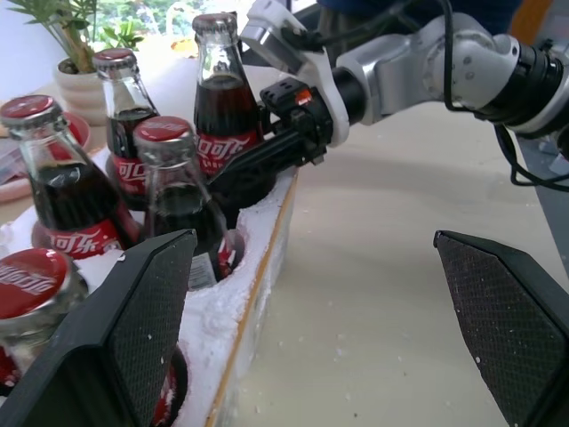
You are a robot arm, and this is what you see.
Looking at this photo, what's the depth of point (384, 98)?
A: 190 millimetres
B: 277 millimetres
B: 277 millimetres

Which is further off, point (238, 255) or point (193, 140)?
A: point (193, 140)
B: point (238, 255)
B: point (238, 255)

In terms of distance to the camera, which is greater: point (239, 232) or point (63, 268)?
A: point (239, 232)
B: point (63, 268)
A: point (239, 232)

